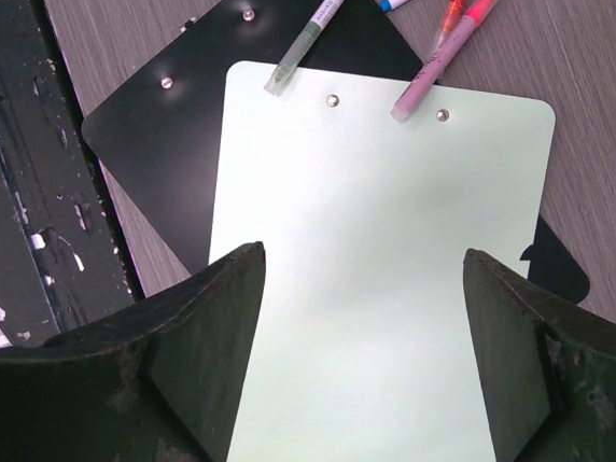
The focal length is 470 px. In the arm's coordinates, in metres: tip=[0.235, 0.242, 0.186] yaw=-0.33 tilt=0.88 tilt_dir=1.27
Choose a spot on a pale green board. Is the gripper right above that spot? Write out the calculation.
Pale green board: pixel (368, 193)
Where the gripper would land: (374, 228)
Gap right in the image ≈ -0.004 m
Gap up in the image ≈ 0.024 m
Image right, in the arm's axes = (cos(yaw), sin(yaw)) = (cos(-0.33), sin(-0.33)) = (0.946, -0.324)
Image up, in the arm's axes = (-sin(yaw), cos(yaw)) = (0.324, 0.946)
Move = gap right × image right + gap up × image up = -0.004 × (0.946, -0.324) + 0.024 × (0.324, 0.946) = (0.004, 0.024) m
Goal = tip + move = (0.235, 0.242) + (0.004, 0.024) = (0.239, 0.266) m
Distance to move = √(0.004² + 0.024²) = 0.024 m
Lined up (within 0.02 m)? 0.024 ≥ 0.02, so no
